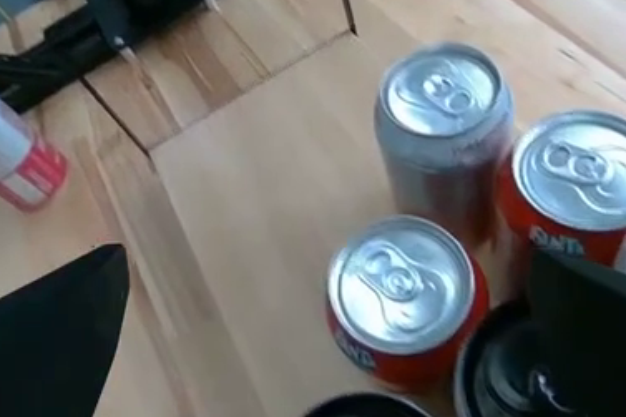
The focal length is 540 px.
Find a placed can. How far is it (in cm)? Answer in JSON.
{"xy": [407, 284], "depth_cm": 20.4}
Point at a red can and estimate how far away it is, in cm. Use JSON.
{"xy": [585, 181], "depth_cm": 20.5}
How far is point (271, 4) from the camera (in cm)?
57.1
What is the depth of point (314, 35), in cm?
52.8
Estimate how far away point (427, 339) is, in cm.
19.1
